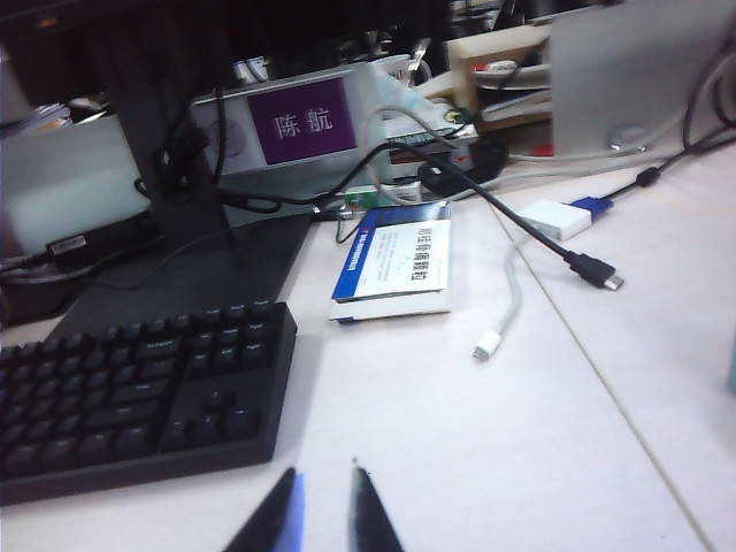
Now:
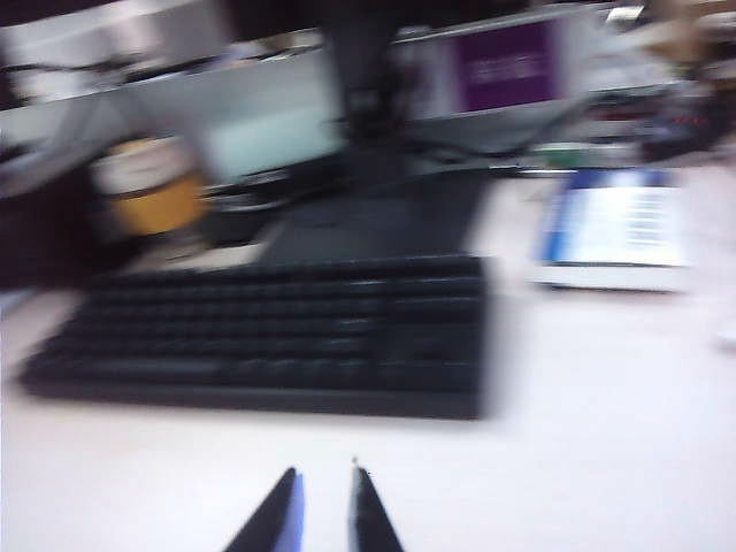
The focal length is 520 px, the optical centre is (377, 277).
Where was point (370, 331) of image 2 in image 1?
[165, 392]
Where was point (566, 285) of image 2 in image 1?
[357, 319]
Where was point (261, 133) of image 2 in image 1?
[69, 198]
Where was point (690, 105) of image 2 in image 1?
[466, 145]
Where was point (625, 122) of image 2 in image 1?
[414, 164]
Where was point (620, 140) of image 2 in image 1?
[409, 181]
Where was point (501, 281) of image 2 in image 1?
[307, 321]
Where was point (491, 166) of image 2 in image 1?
[303, 212]
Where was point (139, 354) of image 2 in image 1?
out of view
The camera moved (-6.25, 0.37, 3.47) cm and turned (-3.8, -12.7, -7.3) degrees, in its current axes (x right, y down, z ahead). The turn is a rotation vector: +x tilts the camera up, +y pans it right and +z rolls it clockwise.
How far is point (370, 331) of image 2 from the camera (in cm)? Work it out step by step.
Same point in image 1: (165, 392)
Lens distortion: small
Without the rotation = (165, 392) rotated by (3.8, 12.7, 7.3) degrees = (282, 332)
Parallax in x = 282 - 370 = -88 px
Pixels from centre = 282 - 377 = -95 px
Depth = (focal length · move right - pixels from centre · move ahead) / parallax = (520 · (-6.25) - (-95) · 3.47) / (-88) = (-3250 - (-329.65)) / (-88) = -2920.35 / (-88) = 33.2 cm
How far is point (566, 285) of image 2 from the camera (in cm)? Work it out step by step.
Same point in image 1: (357, 319)
Lens distortion: small
Without the rotation = (357, 319) rotated by (3.8, 12.7, 7.3) degrees = (470, 289)
Parallax in x = 470 - 566 = -96 px
Pixels from centre = 470 - 377 = 93 px
Depth = (focal length · move right - pixels from centre · move ahead) / parallax = (520 · (-6.25) - 93 · 3.47) / (-96) = (-3250 - 322.71) / (-96) = -3572.71 / (-96) = 37.2 cm
